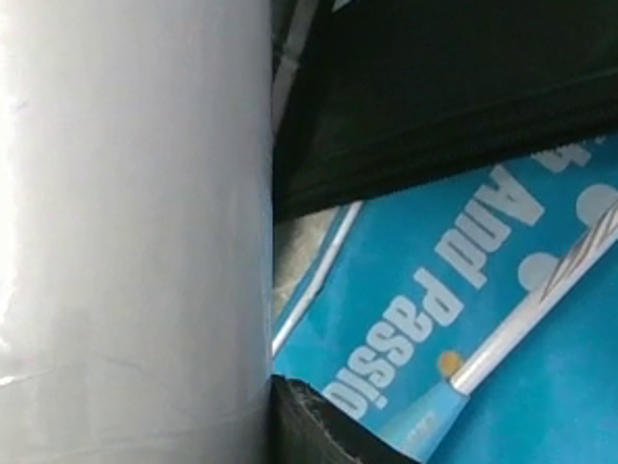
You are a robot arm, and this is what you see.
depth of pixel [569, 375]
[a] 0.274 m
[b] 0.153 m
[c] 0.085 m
a

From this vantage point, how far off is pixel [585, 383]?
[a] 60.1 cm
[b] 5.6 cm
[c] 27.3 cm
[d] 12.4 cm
c

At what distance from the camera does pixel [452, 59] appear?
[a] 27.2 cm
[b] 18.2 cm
a

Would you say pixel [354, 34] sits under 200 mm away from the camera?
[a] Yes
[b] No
b

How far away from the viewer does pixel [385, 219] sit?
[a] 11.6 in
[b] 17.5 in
a

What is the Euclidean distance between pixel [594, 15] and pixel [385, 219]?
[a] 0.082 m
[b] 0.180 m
a

